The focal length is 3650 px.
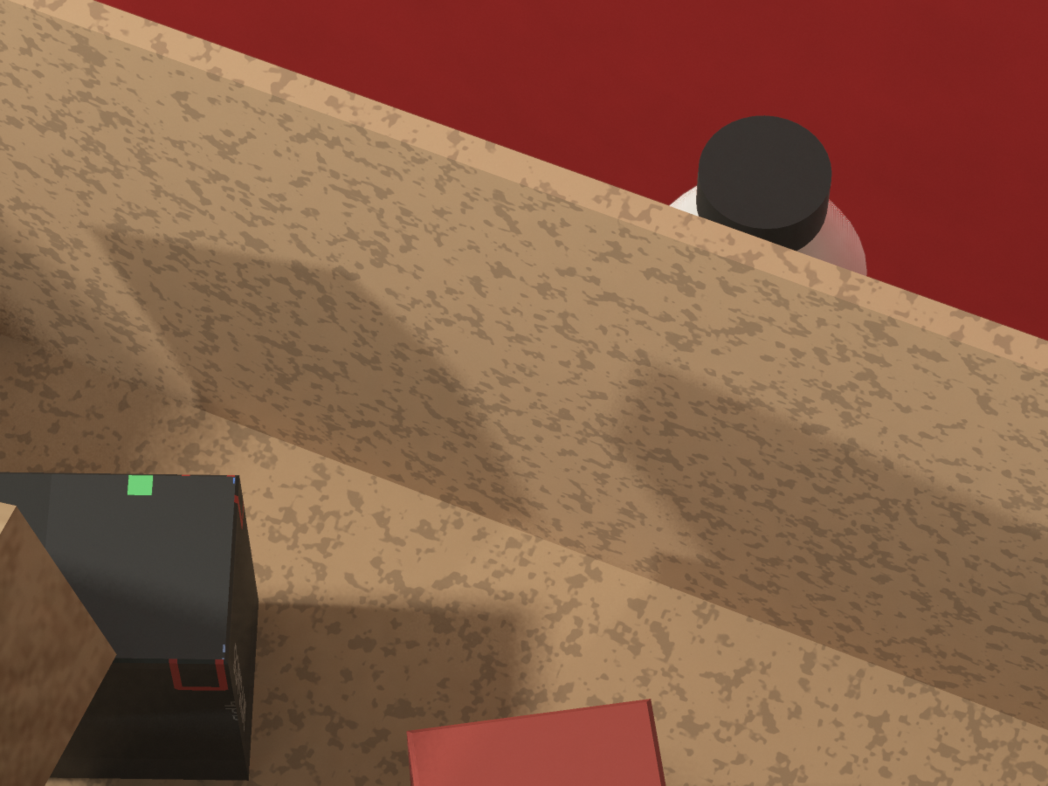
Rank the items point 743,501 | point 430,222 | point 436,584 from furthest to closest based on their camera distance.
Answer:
1. point 436,584
2. point 743,501
3. point 430,222

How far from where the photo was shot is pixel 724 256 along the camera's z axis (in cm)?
77.4

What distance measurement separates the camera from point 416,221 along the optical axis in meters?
0.815

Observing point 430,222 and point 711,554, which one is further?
point 711,554

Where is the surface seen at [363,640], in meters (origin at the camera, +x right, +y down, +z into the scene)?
(-0.040, 0.062, 0.915)

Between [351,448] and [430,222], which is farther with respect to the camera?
[351,448]

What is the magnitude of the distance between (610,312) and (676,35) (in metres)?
0.478

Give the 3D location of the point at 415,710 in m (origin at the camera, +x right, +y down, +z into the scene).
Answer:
(-0.027, 0.079, 0.905)

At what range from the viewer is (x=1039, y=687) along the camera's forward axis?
34.83 inches

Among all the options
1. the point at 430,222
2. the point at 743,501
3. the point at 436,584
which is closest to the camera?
the point at 430,222

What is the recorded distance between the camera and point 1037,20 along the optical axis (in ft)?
3.865

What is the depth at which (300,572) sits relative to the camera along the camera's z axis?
0.924m

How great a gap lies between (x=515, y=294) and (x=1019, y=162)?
0.462 meters

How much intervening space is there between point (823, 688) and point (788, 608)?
2.3 centimetres

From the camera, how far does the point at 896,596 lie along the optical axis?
87.4cm

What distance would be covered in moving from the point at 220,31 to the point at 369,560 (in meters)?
0.531

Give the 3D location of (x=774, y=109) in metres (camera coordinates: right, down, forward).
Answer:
(0.088, -0.100, 1.290)

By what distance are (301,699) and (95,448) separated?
90mm

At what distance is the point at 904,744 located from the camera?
901mm

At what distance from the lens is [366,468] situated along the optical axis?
93.5cm

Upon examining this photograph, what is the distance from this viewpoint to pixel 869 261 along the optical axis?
1347mm

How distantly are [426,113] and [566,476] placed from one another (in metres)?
0.526
